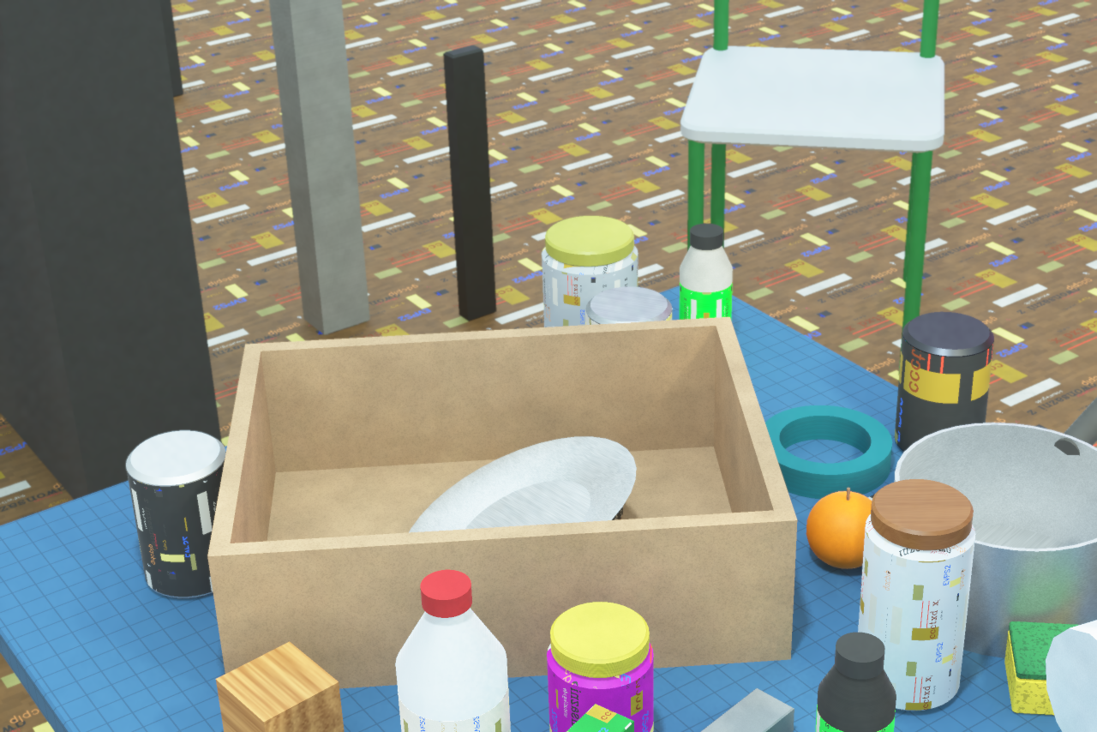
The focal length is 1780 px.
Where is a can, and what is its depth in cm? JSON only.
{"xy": [176, 509], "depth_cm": 131.0}
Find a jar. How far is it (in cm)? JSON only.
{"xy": [600, 665], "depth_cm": 111.7}
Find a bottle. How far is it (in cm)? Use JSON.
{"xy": [452, 664], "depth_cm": 104.5}
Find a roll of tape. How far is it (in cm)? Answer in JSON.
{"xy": [836, 429], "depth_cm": 152.0}
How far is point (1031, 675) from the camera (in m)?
1.19
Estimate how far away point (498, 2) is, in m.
5.10
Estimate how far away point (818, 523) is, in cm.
134.4
